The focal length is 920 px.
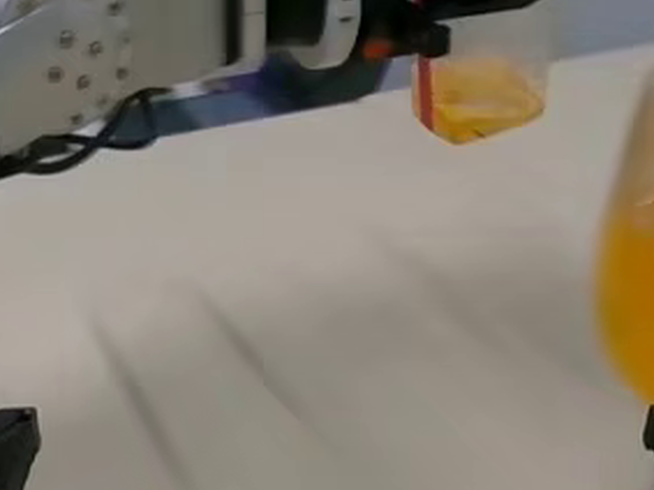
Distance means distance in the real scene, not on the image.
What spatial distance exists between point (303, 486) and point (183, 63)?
0.168 meters

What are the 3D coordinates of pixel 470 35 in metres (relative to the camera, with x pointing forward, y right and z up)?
(0.395, 0.058, 0.085)

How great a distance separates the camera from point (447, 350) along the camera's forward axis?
1.442ft

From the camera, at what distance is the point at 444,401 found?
0.403 metres

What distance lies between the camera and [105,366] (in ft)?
1.422

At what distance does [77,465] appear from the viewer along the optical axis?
1.199 feet

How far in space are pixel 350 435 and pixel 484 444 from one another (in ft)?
0.181

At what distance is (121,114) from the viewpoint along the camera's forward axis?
33.6 cm

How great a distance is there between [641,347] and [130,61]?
19.7 centimetres

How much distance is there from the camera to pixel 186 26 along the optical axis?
33.5cm

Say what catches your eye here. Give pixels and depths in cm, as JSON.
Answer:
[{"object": "upright bottle", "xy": [495, 65], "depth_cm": 40.9}]

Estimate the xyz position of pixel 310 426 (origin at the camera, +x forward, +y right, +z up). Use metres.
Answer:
(0.389, -0.007, -0.079)

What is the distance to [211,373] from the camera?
0.426m

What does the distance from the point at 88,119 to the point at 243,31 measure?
67 mm

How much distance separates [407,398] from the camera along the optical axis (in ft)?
1.330
